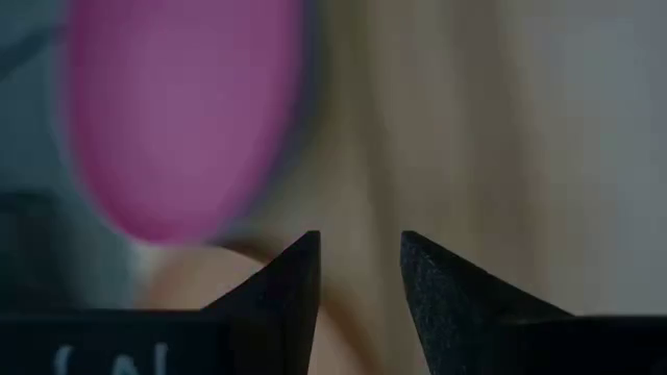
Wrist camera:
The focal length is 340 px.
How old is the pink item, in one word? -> Unknown
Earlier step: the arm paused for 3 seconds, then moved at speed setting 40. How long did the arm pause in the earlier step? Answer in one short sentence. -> The arm paused for 3 seconds.
Give me the range from the camera to the magenta plate at x=178, y=115. No need to be exact. -> It's 205 mm away.
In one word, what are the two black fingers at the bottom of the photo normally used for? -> Gripping
How far is the magenta plate at x=178, y=115 away from the spot at x=349, y=72? No need to be exact. -> 110 mm
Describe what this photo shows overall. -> This is a dim, blurry view with a smooth pink rounded item at the upper left and part of a beige rounded item with a brown edge below it. They seem to be on a light brown, streaked surface that turns greyish on the right. Two dark gripper fingers reach in from the bottom.
